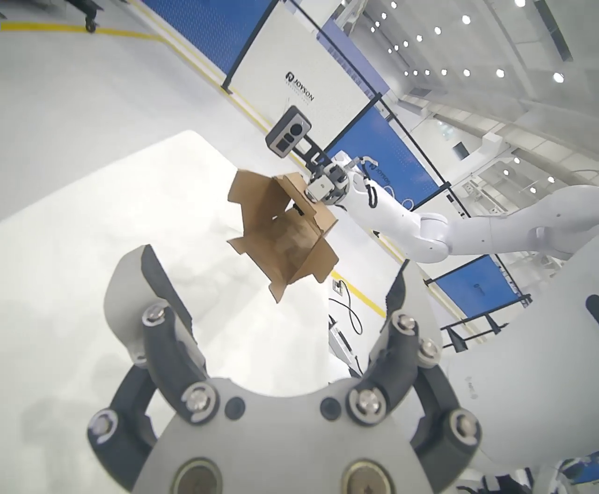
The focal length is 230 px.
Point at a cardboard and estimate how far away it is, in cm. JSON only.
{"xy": [281, 239], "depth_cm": 31.3}
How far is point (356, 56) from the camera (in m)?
3.281
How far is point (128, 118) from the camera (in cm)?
135.8
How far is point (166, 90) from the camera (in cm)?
183.0
